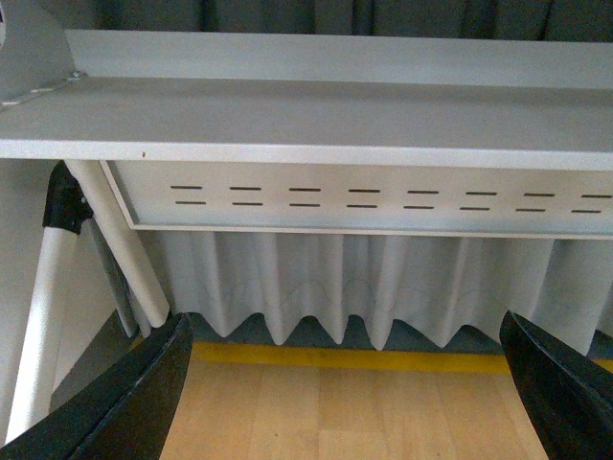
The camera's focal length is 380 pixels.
Operator: Which of the surface at (482,211) and the surface at (197,248) is at the front, depth-wise?
a: the surface at (482,211)
b: the surface at (197,248)
Robot: a: the surface at (482,211)
Operator: Compute the norm of the vector from the surface at (541,270) to the surface at (188,430).
a: 476.0cm
b: 249.6cm
c: 68.7cm
d: 130.9cm
Robot: c: 68.7cm
Operator: 100cm — is the surface at (188,430) closer than that to the camera?
a: Yes
b: No
Robot: a: Yes
Operator: The surface at (133,332) — depth?
a: 75.9cm
b: 156.4cm
Robot: a: 75.9cm
